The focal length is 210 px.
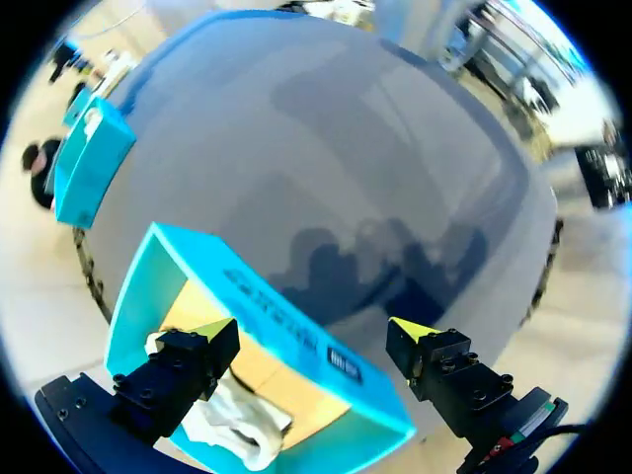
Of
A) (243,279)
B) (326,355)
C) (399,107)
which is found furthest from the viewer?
(399,107)

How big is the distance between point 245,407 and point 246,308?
0.20 meters

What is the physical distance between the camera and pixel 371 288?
11.46 inches

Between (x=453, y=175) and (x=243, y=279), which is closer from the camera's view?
(x=243, y=279)

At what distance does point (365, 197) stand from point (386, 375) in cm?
28.9

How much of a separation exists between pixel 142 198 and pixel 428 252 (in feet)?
1.82

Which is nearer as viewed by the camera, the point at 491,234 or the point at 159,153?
the point at 491,234

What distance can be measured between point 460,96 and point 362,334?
1.826 feet

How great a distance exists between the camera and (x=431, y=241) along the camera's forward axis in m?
0.29

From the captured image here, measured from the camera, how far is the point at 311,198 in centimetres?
30.6

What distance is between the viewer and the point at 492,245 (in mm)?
284

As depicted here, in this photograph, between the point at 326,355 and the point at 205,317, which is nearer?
the point at 326,355

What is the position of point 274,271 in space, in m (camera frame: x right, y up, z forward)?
(-0.059, -0.043, 0.301)

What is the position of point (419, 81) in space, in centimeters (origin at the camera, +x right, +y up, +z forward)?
(23.3, 35.6, 31.7)

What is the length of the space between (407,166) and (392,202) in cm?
7.2

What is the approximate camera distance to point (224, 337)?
0.09m

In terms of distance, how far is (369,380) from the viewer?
8.50 inches

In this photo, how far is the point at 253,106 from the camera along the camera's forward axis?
32.9cm

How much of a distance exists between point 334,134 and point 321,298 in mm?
261

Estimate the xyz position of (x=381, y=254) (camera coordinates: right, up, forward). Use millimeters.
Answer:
(98, -18, 294)

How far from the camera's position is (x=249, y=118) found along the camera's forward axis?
1.072 feet

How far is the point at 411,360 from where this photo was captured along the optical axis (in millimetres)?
78

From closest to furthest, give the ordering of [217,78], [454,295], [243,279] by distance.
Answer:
[243,279]
[454,295]
[217,78]
